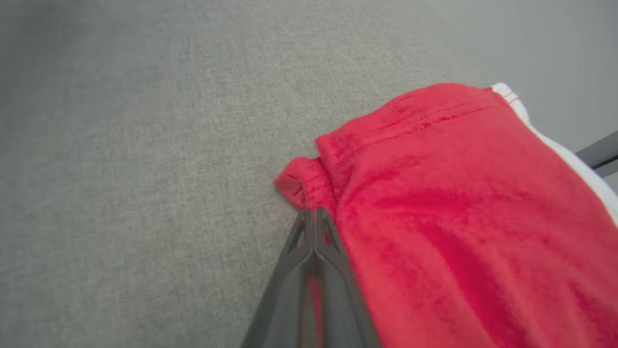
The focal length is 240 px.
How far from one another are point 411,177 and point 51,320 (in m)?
0.163

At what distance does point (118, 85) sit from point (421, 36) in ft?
0.892

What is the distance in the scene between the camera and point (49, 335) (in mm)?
88

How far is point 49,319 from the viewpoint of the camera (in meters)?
0.090

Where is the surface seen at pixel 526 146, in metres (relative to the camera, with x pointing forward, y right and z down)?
(0.121, 0.115, -0.025)

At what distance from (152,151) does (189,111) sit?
31mm

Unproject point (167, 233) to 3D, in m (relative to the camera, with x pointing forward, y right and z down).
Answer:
(0.107, -0.064, 0.018)

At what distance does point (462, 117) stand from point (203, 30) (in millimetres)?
181

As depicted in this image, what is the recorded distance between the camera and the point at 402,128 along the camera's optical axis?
12.0cm

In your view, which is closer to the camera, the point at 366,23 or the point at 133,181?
the point at 133,181

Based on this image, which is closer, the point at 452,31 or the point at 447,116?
the point at 447,116

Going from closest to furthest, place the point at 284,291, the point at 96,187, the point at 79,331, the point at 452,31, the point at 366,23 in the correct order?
the point at 284,291, the point at 79,331, the point at 96,187, the point at 366,23, the point at 452,31

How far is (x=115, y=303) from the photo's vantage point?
94 millimetres

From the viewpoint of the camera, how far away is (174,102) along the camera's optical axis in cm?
13.8

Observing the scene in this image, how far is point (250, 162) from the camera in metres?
0.128

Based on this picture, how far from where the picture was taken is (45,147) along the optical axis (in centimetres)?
12.0

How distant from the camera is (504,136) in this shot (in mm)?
122

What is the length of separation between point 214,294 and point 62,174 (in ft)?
0.326

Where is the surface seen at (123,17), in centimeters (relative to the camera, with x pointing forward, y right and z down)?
(16.4, -13.3, -12.7)

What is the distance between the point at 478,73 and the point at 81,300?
1.162 feet

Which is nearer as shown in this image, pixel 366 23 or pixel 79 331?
pixel 79 331

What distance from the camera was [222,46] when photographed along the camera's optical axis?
0.537ft

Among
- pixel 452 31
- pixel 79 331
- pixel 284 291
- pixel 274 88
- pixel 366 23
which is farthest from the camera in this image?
pixel 452 31
